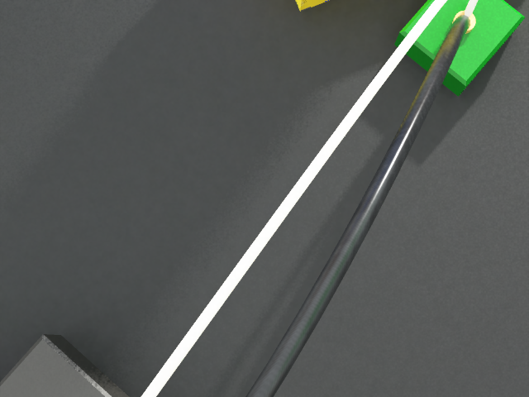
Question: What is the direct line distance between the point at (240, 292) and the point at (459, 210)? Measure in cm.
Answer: 14.2 cm.

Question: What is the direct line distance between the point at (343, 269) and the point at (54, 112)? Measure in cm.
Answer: 26.3 cm.

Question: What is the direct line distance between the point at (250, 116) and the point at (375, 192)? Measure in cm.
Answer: 18.5 cm.

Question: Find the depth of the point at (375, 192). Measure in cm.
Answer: 37.6 cm.

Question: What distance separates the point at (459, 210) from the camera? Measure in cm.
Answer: 53.5 cm.

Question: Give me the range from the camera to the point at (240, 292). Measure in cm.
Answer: 52.8 cm.

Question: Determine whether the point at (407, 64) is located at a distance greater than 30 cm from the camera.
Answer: Yes.

